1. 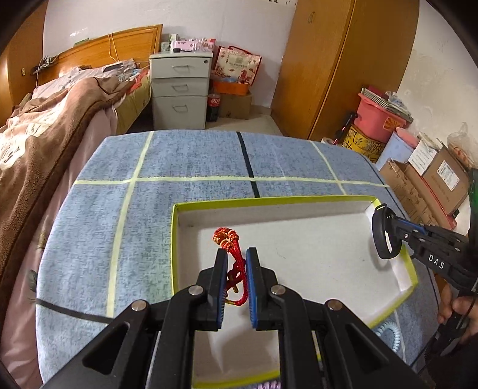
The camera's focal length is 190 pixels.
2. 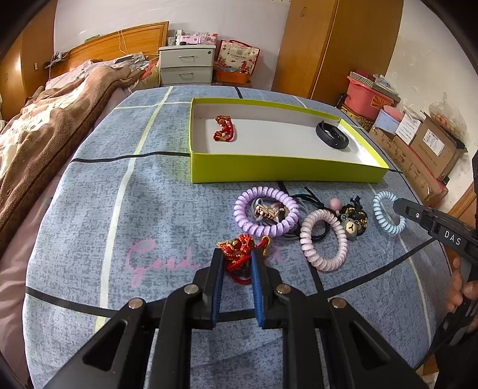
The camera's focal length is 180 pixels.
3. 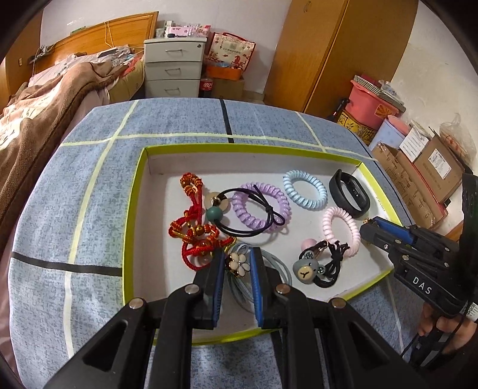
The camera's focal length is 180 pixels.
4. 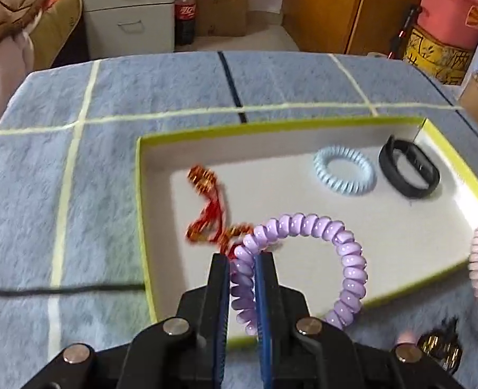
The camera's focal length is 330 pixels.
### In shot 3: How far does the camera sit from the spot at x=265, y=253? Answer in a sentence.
I'd say 141 mm.

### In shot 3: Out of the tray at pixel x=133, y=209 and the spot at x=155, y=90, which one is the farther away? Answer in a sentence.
The spot at x=155, y=90 is the farther one.

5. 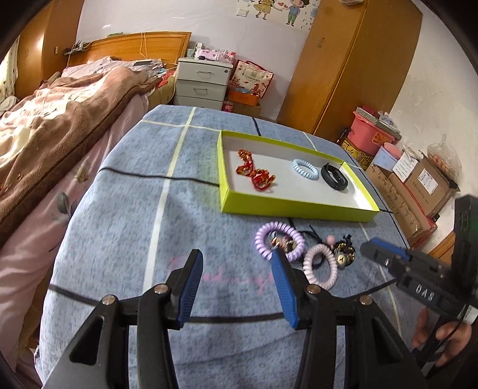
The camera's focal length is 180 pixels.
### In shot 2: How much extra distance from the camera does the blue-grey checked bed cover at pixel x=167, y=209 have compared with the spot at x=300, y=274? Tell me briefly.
24 mm farther.

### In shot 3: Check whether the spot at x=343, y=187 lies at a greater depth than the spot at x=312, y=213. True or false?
True.

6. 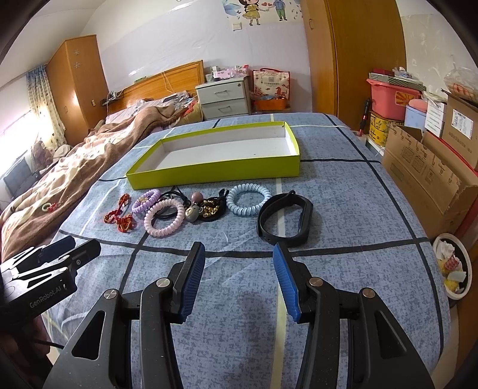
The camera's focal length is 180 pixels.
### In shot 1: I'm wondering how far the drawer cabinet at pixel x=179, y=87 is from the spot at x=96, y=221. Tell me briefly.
1147 mm

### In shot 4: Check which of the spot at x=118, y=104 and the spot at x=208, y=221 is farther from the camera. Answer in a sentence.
The more distant is the spot at x=118, y=104.

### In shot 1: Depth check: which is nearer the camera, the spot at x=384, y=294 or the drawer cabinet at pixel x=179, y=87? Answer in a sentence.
It looks like the spot at x=384, y=294 is nearer.

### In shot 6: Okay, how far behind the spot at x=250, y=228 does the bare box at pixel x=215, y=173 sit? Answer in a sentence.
That's about 60 mm.

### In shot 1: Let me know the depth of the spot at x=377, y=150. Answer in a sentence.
The camera is 874 mm from the spot at x=377, y=150.

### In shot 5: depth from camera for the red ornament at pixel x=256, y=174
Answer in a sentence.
The red ornament at pixel x=256, y=174 sits about 249 mm away.

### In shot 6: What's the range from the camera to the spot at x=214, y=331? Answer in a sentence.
That's 112 mm.

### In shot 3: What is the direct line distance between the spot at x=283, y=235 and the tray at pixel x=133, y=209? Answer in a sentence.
It comes to 122 mm.

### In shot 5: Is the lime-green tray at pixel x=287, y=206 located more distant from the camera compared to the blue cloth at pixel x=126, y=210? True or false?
True.

